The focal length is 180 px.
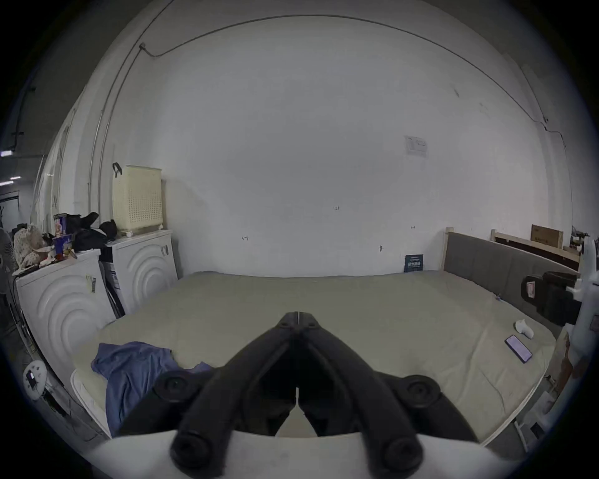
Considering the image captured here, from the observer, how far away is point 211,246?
1.239 m

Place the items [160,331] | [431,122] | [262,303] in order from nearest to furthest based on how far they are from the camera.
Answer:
[160,331]
[262,303]
[431,122]

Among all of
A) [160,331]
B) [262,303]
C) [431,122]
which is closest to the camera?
[160,331]

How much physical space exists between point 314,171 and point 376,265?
0.799 metres

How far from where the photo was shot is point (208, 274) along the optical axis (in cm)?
116.8

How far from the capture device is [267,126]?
107.8cm

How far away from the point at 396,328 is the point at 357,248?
685 mm

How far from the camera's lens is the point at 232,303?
0.798 m

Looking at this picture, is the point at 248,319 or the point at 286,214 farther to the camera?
the point at 286,214

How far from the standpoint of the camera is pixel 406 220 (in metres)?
1.143

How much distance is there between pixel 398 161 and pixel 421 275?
845mm

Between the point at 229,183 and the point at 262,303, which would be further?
the point at 229,183

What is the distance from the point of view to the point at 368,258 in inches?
47.28

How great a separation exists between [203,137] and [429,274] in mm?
2006

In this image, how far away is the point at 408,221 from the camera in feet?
3.752

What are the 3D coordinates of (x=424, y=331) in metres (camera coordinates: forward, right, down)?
(0.520, 0.488, 0.355)

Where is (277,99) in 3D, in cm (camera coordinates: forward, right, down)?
(103.6, -16.6, -104.3)

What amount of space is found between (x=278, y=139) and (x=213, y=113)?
2.028 feet

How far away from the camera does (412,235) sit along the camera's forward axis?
1.159 metres

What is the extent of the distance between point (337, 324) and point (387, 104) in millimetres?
1513

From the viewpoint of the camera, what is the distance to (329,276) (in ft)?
3.851

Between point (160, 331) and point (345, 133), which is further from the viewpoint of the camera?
point (345, 133)

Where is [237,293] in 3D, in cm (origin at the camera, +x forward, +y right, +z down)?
(91.7, -34.8, 29.5)
